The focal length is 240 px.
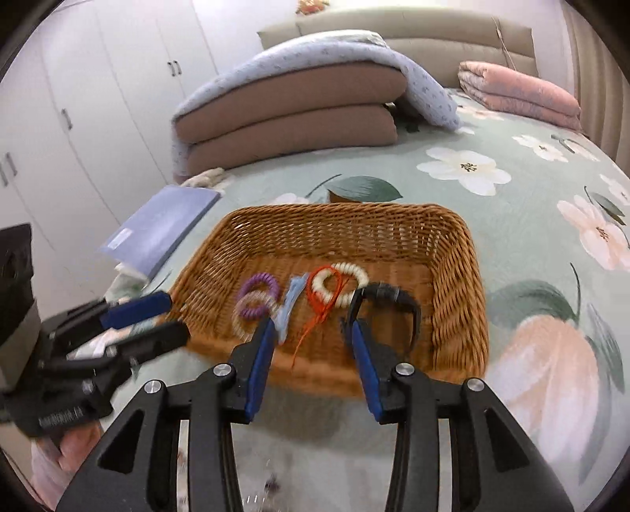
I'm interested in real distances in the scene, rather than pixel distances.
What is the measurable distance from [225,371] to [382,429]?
146mm

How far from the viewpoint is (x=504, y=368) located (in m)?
0.147

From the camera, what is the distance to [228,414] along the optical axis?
2.53 inches

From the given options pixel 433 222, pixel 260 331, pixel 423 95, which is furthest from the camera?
pixel 423 95

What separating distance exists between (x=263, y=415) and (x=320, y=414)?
0.170 ft

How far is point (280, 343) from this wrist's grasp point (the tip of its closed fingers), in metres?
0.092

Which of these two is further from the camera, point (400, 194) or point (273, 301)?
point (400, 194)

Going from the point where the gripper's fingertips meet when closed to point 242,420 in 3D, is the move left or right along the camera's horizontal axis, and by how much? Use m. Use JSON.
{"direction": "left", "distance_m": 0.025}

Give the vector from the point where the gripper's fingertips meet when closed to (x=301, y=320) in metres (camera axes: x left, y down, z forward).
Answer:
(0.013, 0.017, 0.092)

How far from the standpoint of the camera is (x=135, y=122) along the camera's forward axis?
34.63 inches

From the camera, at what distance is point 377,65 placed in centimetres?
39.1

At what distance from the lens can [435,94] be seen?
1.354ft

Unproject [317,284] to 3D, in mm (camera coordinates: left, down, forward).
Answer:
(-4, 21, 228)

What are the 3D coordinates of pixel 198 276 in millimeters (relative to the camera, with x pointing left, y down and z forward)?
(128, 15, 248)

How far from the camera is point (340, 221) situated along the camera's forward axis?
25.5 cm

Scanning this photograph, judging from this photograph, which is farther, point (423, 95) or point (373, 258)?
point (423, 95)

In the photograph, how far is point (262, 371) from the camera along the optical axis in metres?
0.087

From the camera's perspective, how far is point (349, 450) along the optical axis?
0.145m

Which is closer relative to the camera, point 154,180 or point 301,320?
point 301,320

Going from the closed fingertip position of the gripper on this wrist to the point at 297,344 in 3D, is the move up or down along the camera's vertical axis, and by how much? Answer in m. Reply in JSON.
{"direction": "down", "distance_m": 0.036}

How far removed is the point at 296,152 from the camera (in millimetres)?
564

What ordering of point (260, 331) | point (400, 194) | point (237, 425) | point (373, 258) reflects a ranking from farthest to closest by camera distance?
1. point (400, 194)
2. point (373, 258)
3. point (237, 425)
4. point (260, 331)

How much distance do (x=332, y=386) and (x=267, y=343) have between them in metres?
0.059

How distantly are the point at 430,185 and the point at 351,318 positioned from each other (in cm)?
28.7

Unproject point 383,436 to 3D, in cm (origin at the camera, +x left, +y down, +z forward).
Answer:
(-5.4, 13.4, 14.7)

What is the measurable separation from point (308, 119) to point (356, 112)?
115 millimetres

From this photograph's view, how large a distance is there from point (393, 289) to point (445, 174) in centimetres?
31.4
